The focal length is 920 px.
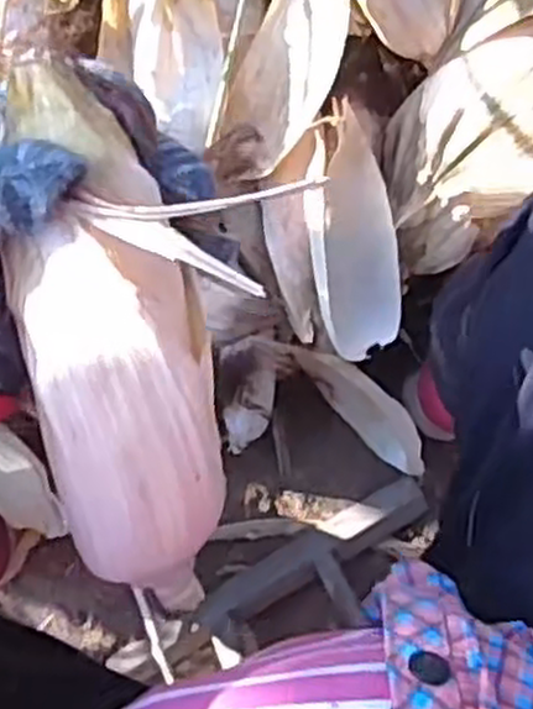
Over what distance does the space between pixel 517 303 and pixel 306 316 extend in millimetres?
305

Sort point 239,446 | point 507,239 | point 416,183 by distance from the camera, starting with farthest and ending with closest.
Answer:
point 239,446, point 416,183, point 507,239

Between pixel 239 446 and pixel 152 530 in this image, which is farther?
pixel 239 446

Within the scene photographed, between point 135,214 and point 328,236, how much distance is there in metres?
0.443

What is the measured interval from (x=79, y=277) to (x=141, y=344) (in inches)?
1.16

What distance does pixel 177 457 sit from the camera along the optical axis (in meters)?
0.336

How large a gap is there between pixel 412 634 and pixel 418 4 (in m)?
0.460

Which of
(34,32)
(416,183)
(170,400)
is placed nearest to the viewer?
(170,400)

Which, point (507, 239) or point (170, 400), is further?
point (507, 239)

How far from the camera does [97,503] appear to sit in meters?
0.349

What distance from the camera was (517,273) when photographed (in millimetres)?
405

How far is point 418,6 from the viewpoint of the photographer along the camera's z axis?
0.636 meters

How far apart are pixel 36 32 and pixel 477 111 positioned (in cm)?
31.4

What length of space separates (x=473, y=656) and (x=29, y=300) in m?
0.201

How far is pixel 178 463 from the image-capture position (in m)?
0.338

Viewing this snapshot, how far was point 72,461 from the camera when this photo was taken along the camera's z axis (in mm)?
340

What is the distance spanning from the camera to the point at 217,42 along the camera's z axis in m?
0.640

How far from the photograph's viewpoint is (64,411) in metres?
0.325

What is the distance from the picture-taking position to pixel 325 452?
2.619 feet

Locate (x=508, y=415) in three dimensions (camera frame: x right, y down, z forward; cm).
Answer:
(10.4, 2.6, 39.4)

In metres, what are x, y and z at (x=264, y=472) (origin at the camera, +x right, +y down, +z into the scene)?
(-0.001, 0.098, 0.797)

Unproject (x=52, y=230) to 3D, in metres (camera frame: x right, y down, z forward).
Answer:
(-0.068, -0.040, 0.293)

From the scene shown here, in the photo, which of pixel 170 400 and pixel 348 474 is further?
pixel 348 474
